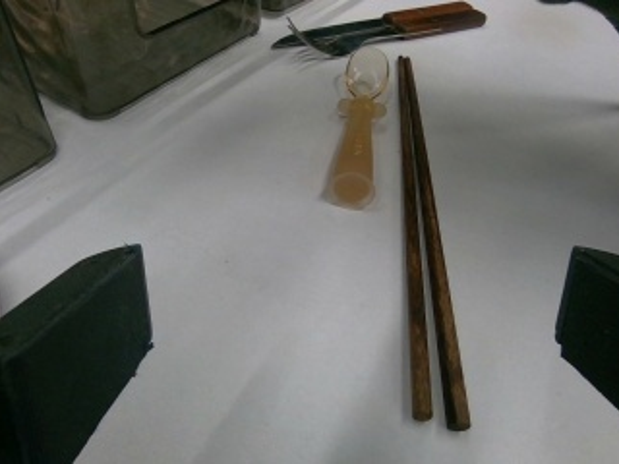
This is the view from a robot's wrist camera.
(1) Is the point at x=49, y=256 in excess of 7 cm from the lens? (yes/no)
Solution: Yes.
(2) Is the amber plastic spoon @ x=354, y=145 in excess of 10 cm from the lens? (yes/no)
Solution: Yes.
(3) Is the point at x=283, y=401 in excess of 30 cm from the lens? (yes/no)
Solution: No.
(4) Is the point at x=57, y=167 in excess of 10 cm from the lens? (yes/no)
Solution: Yes.
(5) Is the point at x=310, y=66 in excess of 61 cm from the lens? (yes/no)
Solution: No.
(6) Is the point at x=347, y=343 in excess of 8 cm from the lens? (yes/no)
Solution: Yes.
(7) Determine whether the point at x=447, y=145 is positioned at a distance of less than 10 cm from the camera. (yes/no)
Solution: No.
